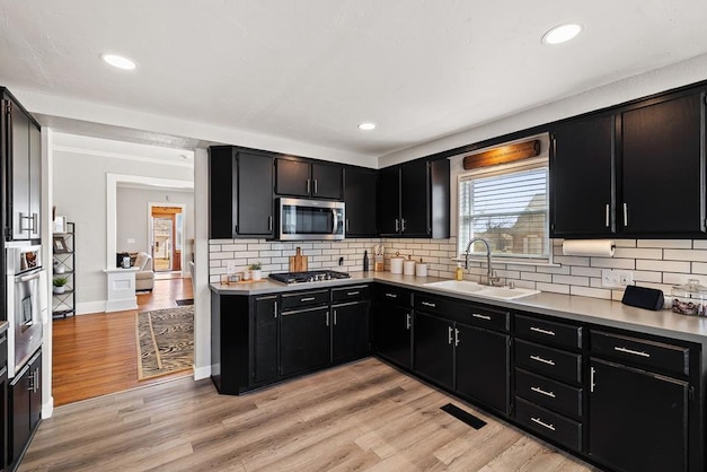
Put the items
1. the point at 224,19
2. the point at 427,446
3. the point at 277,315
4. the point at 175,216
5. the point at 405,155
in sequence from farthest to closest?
1. the point at 175,216
2. the point at 405,155
3. the point at 277,315
4. the point at 427,446
5. the point at 224,19

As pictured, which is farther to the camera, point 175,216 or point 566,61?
point 175,216

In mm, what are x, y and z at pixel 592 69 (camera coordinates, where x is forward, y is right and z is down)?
(2019, 1470, -1023)

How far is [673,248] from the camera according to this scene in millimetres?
2121

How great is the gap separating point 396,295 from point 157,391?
240 cm

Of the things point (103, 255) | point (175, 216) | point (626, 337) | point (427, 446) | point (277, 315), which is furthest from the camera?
point (175, 216)

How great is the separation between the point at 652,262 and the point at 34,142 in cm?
444

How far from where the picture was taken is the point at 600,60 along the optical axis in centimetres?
192

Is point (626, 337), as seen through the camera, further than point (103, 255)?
No

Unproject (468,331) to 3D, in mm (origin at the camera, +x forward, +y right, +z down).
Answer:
(2704, 943, 781)

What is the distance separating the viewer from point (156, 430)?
2.41 m

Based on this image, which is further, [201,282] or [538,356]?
[201,282]

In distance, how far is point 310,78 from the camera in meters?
2.16

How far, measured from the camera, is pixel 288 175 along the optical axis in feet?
11.4

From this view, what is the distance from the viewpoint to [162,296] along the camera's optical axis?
7.26 meters

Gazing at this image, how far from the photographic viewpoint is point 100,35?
5.50 feet

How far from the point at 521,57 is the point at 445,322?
2057 millimetres

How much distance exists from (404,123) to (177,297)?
6.36m

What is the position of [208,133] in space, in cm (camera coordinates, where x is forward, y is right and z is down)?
(306, -134, -94)

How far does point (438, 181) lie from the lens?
3.56 m

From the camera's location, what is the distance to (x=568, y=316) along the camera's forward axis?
82.2 inches

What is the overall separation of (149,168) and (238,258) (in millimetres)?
4292

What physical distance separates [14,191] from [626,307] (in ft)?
12.9
